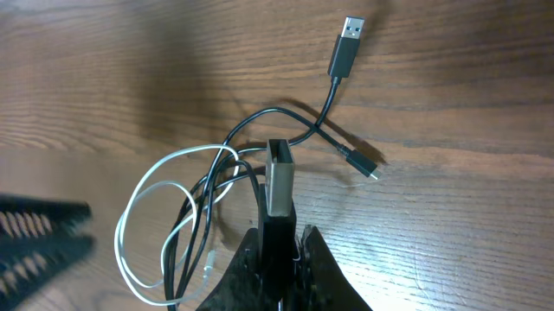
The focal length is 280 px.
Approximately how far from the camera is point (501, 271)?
179 mm

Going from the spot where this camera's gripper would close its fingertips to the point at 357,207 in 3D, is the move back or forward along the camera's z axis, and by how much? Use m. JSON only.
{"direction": "forward", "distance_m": 0.126}

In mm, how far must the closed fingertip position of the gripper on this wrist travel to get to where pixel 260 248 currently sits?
18

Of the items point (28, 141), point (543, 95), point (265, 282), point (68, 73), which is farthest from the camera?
point (28, 141)

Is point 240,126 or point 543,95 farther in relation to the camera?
point 240,126

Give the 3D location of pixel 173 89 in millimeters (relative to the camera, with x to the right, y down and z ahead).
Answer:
(-113, -73, 315)

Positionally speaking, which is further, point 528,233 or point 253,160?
point 253,160

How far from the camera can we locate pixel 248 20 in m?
0.266

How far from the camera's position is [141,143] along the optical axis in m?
0.342

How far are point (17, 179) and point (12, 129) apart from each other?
0.306 ft

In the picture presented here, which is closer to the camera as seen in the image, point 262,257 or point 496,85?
point 262,257

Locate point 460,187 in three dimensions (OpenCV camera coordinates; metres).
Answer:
(0.126, 0.022, 0.188)

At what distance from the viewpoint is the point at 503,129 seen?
17.7 cm

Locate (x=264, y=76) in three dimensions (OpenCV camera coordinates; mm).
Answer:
(-9, -72, 259)

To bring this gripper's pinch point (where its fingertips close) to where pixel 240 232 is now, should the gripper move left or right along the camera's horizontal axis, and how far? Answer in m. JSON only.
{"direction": "left", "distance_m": 0.033}

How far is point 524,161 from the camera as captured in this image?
0.172 m

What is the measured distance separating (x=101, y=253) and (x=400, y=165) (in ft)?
1.316

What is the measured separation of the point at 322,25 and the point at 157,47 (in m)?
0.200

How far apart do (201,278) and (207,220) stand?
0.250 ft

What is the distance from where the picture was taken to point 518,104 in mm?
173

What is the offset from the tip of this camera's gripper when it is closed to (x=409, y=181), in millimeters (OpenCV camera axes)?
(98, -15, 109)

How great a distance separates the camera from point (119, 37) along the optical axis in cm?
35.9

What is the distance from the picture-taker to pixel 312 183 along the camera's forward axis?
0.239 metres

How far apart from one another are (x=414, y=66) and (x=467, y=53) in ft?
0.105

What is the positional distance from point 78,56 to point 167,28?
0.186m

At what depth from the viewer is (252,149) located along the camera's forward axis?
10.22 inches

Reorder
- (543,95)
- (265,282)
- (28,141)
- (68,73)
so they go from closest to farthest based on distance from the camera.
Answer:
(265,282)
(543,95)
(68,73)
(28,141)
